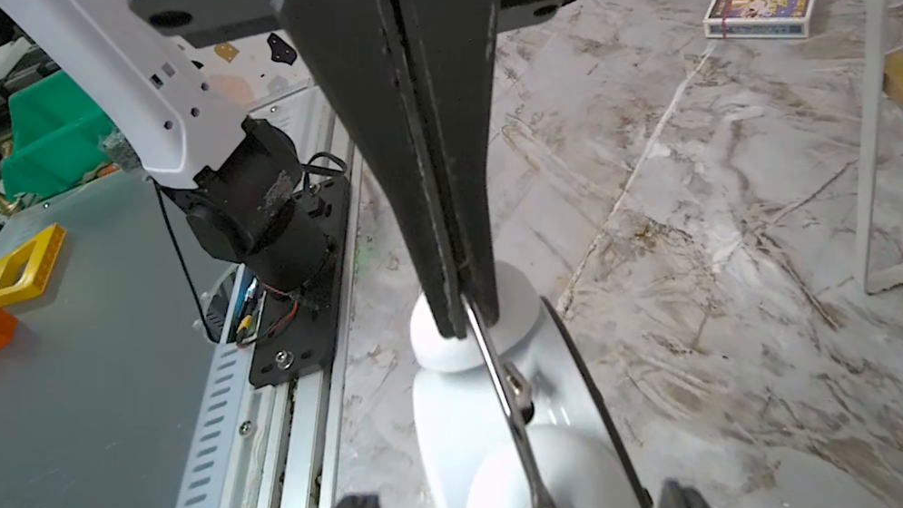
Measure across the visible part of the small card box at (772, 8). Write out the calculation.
Physical size ≈ 8.8 cm
Edge pixels: (708, 8), (812, 8)
Apparent size = 812 - 708 = 104 px
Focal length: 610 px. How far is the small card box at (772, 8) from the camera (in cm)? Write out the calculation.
Distance from the camera = focal length * physical size / apparent size = 610 * 8.8 / 104 = 51.6 cm
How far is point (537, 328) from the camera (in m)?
0.156
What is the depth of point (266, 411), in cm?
46.1
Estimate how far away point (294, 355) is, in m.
0.478
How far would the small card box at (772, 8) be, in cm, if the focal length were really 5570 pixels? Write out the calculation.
Distance from the camera = focal length * physical size / apparent size = 5570 * 8.8 / 104 = 471.3 cm
